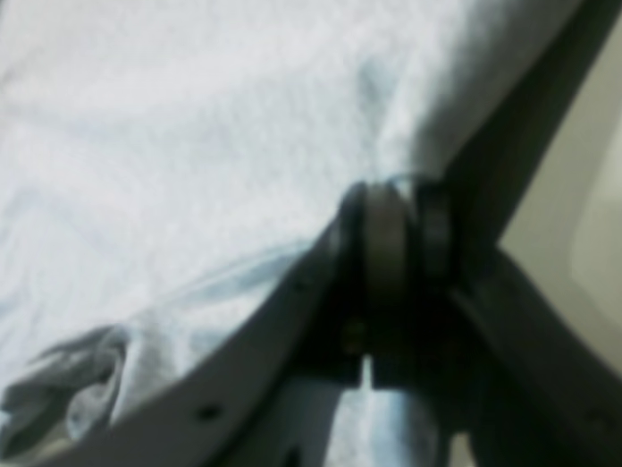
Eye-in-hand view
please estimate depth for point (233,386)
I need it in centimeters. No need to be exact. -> 7 cm
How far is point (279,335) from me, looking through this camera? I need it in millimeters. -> 75 mm
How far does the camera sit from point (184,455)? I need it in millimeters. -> 56 mm
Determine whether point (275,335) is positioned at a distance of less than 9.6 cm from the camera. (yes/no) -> yes
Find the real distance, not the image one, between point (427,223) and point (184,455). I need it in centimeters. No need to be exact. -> 6 cm
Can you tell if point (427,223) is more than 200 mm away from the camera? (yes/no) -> no
